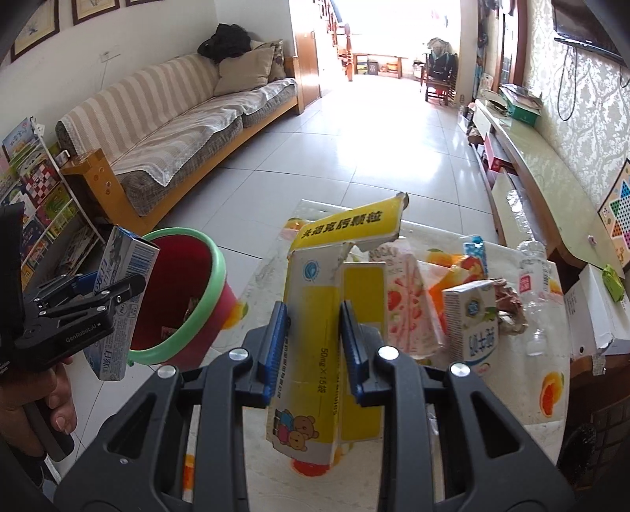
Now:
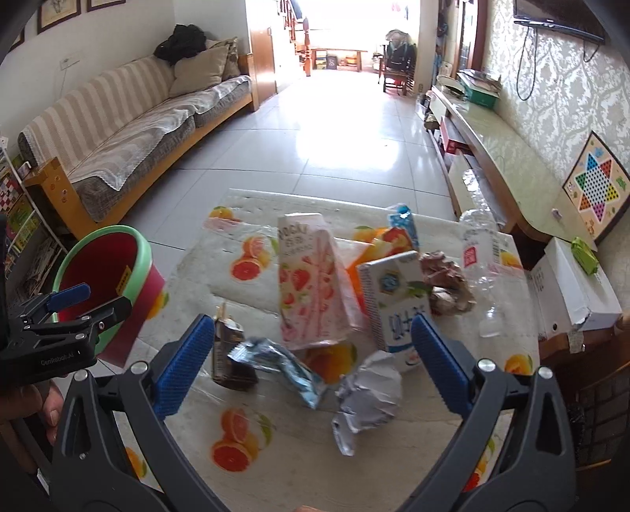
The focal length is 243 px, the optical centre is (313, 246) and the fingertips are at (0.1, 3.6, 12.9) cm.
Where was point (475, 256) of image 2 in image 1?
[529, 284]
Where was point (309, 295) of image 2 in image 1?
[400, 315]
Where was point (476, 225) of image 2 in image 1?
[530, 255]
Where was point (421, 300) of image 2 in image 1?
[492, 323]
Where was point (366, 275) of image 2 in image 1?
[455, 300]
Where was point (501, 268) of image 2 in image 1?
[547, 295]
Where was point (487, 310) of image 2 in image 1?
[534, 332]
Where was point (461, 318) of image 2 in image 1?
[514, 338]
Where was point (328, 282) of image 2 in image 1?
[417, 303]
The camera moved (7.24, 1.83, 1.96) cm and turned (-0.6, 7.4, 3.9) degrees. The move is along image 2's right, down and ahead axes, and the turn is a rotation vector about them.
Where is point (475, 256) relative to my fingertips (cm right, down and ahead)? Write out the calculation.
In image 1: (529, 284)
Lens distortion: too large to triangulate
Depth by eye ~ 25.6 cm
Right of the camera ~ 20.3 cm
Down from the camera ~ 1.2 cm
Offset = (right, down, depth) - fingertips = (20.3, 1.2, 25.6) - (0.1, 3.6, 12.9) = (20.2, -2.4, 12.7) cm
Is that point where the fingertips would close? no
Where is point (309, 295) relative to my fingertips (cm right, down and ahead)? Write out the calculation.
In image 1: (400, 315)
Lens distortion: too large to triangulate
Depth by eye ~ 23.9 cm
Right of the camera = (x - centre x) * depth / focal length = (309 - 313) * 23.9 / 243 = -0.4 cm
Down from the camera = (y - centre y) * depth / focal length = (295 - 246) * 23.9 / 243 = 4.8 cm
Offset = (right, down, depth) - fingertips = (-0.4, 4.8, 23.9) - (0.1, 3.6, 12.9) = (-0.5, 1.2, 11.0) cm
Is that point where the fingertips would close? no
